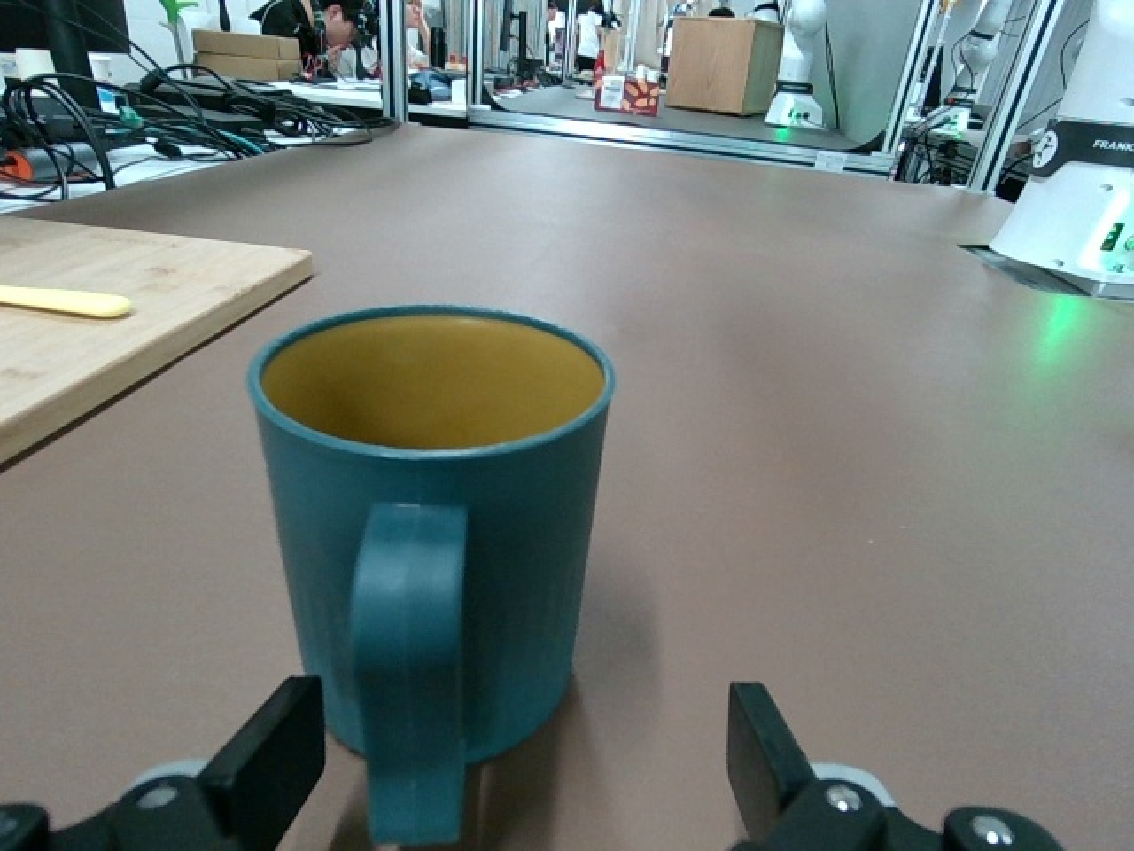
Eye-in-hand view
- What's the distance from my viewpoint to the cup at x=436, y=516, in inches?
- I'd estimate 4.9 inches.
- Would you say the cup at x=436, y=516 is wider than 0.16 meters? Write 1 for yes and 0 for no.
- 0
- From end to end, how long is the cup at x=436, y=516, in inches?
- Around 4.7 inches, longest side.
